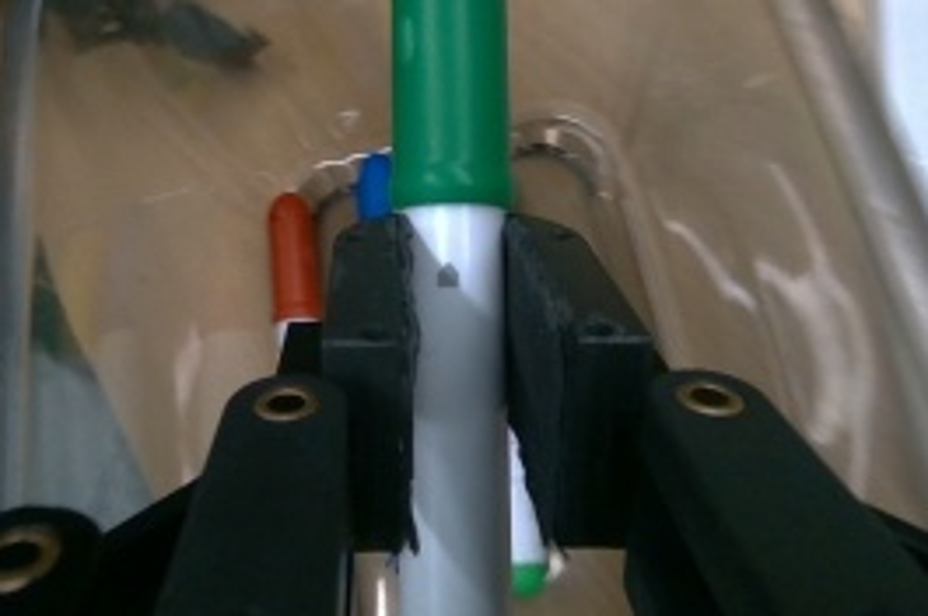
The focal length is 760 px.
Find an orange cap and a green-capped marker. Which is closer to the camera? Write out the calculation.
Orange cap: pixel (295, 257), depth: about 25.9 cm
Green-capped marker: pixel (449, 68), depth: about 10.7 cm
Depths: 10.7 < 25.9
Answer: green-capped marker
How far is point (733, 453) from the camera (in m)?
0.063
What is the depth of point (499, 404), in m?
0.096
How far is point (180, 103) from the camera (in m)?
0.235
